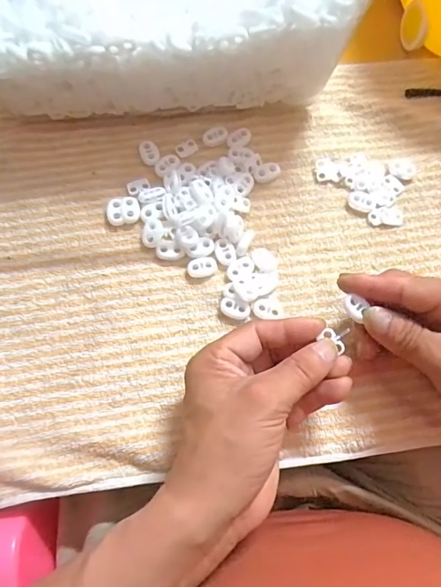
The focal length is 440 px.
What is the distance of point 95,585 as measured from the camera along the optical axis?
0.222m

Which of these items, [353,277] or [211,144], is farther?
[211,144]

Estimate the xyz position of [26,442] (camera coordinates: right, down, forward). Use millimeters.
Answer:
(-131, 101, 301)

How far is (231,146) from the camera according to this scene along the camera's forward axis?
0.373 m

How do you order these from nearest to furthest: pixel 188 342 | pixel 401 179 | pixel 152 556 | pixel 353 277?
pixel 152 556, pixel 353 277, pixel 188 342, pixel 401 179

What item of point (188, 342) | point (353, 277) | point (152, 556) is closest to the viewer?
point (152, 556)

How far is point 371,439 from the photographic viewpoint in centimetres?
30.4

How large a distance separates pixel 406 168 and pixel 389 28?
7.21 inches

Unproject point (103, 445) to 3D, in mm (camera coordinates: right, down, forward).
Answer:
(-78, 101, 297)

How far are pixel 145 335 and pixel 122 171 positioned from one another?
0.463 feet

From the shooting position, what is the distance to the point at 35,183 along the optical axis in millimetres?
359

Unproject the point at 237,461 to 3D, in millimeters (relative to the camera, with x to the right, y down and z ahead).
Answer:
(8, 85, 225)

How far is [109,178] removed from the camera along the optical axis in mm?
365

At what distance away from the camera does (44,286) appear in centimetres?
33.5

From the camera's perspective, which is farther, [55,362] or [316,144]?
[316,144]

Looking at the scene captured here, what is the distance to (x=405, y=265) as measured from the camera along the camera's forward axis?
0.349 metres

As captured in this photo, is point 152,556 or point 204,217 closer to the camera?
point 152,556

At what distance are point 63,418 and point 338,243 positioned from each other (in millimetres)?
243

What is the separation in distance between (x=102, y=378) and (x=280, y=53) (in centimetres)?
26.1

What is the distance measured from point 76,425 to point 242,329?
0.435 feet

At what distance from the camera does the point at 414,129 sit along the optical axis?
38.6 centimetres

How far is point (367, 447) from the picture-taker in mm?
303

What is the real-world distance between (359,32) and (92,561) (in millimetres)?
515
